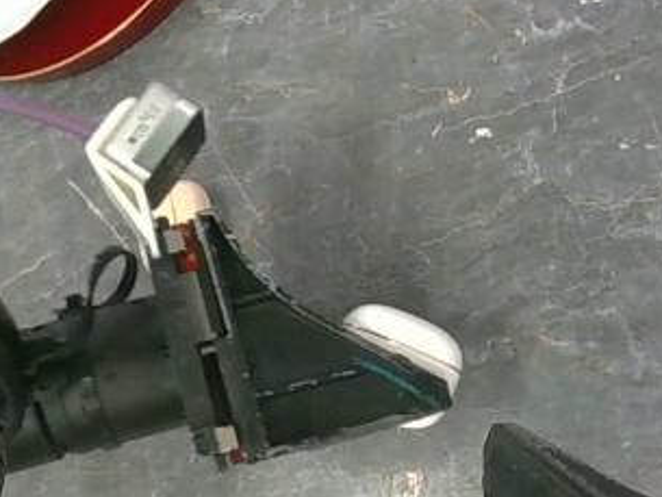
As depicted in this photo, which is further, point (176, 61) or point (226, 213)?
point (176, 61)

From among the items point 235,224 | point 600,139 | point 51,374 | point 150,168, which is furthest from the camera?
point 235,224

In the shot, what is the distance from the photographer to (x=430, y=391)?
1.102 feet

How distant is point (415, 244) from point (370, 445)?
0.10 meters

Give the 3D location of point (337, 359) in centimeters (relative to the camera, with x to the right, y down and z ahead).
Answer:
(0.2, 4.3, 33.1)

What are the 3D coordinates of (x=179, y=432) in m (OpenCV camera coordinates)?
(-0.082, 0.099, 0.447)

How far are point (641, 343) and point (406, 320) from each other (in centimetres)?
10.0

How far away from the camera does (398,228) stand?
42.8 cm

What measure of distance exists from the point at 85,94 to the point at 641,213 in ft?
1.10

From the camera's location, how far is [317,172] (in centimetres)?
45.2

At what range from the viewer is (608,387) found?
372 mm

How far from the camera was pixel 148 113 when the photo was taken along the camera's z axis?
0.34m

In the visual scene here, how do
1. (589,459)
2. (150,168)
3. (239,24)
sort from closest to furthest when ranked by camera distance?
(150,168) < (589,459) < (239,24)

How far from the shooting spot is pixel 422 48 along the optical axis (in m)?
0.45

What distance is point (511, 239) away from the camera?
0.40m

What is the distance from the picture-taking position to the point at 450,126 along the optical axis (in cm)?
43.0

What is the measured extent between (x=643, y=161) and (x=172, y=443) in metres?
0.27

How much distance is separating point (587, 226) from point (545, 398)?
7.9 cm

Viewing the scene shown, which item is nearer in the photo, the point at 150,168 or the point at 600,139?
the point at 150,168

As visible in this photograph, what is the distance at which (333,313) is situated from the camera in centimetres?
42.9

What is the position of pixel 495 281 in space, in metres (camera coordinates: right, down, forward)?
(0.076, 0.016, 0.402)

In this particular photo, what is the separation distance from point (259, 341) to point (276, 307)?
1.5cm

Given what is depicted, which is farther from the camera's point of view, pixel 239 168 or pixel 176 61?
pixel 176 61
